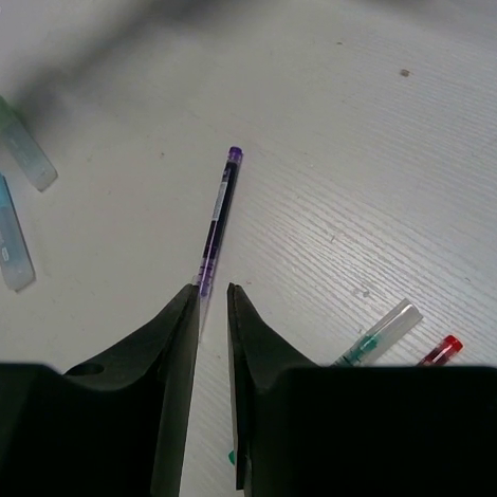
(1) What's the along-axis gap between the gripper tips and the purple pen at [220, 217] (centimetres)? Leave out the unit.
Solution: 12.2
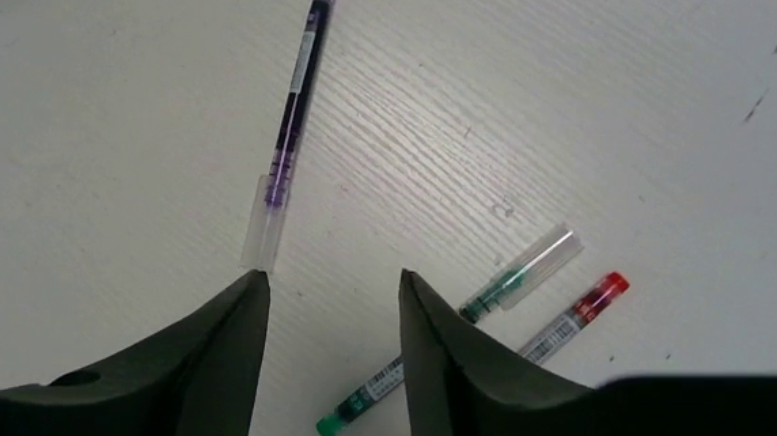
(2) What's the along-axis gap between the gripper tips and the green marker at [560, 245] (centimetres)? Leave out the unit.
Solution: 6.1
